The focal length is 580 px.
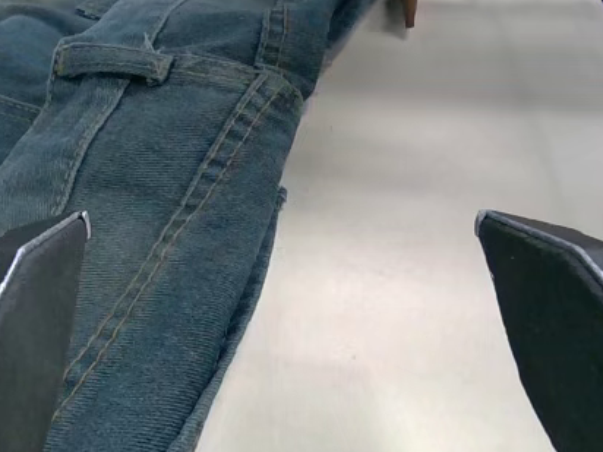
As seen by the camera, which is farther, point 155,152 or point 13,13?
point 13,13

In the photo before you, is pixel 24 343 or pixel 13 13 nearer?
pixel 24 343

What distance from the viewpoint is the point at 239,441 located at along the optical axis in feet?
0.540

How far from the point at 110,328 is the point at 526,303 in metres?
0.129

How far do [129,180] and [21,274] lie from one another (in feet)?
0.489

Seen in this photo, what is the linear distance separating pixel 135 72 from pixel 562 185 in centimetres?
17.6

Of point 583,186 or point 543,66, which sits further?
point 543,66

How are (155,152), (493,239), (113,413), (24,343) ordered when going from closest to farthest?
(24,343) → (493,239) → (113,413) → (155,152)

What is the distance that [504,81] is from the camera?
26.5 centimetres

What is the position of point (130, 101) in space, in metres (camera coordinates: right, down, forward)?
(-0.073, -0.053, 0.238)

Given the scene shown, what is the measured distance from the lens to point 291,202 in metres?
0.222

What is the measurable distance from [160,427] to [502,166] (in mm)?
158

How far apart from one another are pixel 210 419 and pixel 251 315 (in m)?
0.034

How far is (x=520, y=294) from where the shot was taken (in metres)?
0.094

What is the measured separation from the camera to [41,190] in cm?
20.9

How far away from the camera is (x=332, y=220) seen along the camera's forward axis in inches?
8.50

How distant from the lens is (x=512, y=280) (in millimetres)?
96

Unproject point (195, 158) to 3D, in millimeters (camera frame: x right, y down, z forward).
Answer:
(-42, -26, 223)

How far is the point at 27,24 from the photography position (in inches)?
11.42

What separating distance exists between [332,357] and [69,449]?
8.0 centimetres

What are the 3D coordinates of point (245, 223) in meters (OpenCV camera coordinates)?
(-0.020, -0.001, 0.207)

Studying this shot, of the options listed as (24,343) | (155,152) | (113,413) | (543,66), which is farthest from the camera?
(543,66)

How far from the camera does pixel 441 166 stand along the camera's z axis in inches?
9.15
